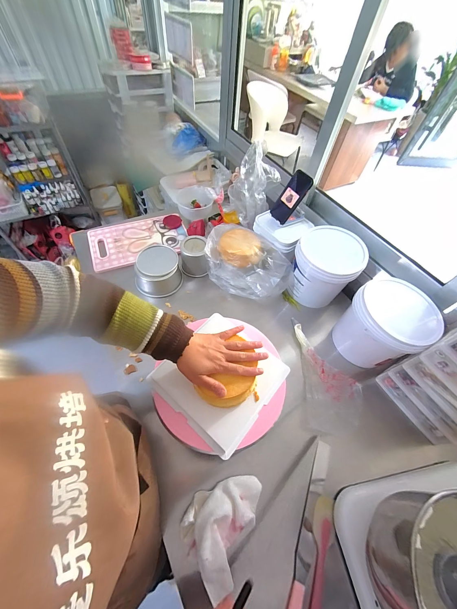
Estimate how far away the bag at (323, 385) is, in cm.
66.1
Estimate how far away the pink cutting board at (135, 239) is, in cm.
89.9
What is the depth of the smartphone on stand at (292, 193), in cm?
76.4
